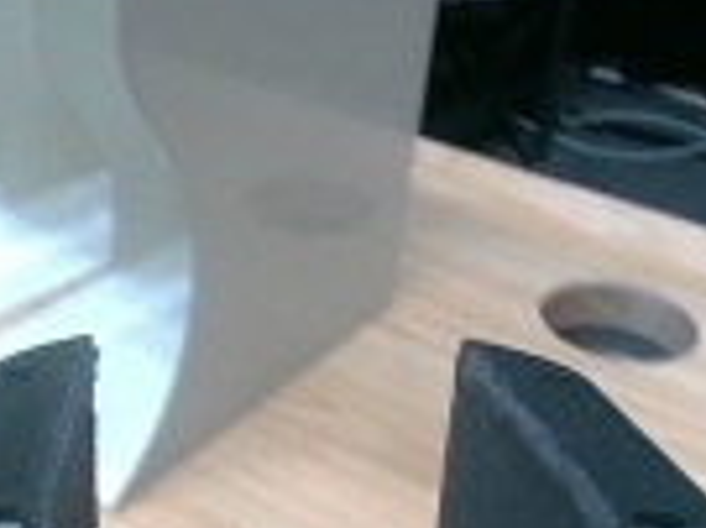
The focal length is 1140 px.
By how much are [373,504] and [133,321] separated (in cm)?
10.8

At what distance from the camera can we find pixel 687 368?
1.223ft

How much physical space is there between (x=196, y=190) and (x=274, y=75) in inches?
1.33

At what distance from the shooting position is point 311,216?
0.318m

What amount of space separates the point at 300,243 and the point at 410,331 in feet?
0.234

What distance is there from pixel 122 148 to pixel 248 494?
0.362 feet

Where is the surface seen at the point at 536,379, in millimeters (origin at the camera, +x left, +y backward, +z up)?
(-15, -98, -10)

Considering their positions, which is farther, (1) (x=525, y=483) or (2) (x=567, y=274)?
(2) (x=567, y=274)

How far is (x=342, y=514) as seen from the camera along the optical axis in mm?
296

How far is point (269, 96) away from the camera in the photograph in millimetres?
279

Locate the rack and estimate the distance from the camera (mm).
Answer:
(180,49), 245 mm

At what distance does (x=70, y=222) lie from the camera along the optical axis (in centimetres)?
41.8

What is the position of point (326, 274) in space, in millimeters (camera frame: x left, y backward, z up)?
(9, -340, -3)

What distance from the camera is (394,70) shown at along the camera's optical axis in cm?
32.8

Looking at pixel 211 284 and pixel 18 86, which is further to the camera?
pixel 18 86

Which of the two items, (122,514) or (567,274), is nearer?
(122,514)

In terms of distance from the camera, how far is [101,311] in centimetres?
36.8

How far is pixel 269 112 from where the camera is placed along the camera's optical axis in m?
0.282
